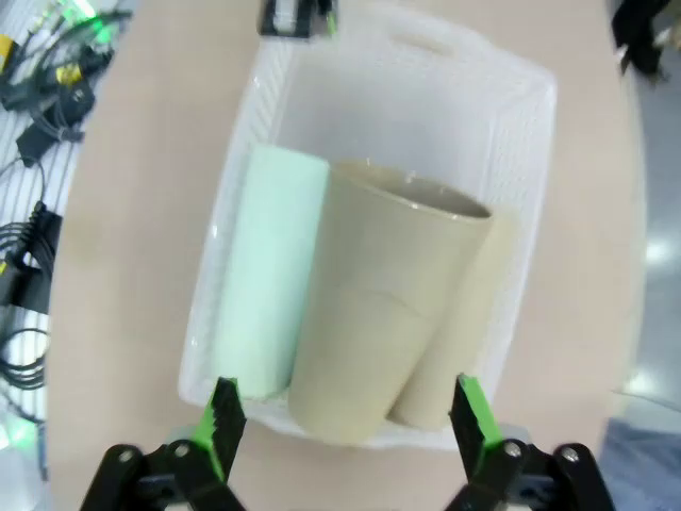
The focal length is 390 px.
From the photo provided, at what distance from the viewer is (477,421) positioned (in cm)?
10.4

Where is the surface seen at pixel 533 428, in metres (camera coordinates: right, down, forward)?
(0.186, 0.159, 0.329)

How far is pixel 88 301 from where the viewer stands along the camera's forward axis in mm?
295

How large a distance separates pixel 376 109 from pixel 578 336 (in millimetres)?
297

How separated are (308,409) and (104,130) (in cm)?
31.1

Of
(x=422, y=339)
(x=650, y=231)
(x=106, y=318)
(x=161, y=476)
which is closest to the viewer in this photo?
(x=161, y=476)

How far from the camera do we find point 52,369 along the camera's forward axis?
11.20 inches

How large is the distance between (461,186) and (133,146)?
0.30m

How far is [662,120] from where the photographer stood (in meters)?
1.37

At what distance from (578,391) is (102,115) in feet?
1.81

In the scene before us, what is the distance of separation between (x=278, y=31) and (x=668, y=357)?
194.0cm

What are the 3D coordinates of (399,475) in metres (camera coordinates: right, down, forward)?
(0.049, 0.187, 0.312)

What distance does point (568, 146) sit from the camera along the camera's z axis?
1.137 feet

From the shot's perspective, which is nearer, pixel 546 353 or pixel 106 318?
pixel 106 318

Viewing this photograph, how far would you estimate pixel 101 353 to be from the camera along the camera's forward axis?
293 mm

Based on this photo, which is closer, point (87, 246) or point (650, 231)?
point (87, 246)

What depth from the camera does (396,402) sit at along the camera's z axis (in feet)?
0.83

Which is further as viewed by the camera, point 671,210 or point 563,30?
point 671,210

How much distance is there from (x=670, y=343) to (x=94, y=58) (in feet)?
7.01

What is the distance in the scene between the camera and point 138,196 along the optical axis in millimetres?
305

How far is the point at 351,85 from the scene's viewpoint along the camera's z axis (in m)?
0.33

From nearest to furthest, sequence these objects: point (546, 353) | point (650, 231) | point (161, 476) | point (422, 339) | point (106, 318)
1. point (161, 476)
2. point (422, 339)
3. point (106, 318)
4. point (546, 353)
5. point (650, 231)

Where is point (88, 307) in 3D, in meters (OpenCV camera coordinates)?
(-0.231, 0.036, 0.294)
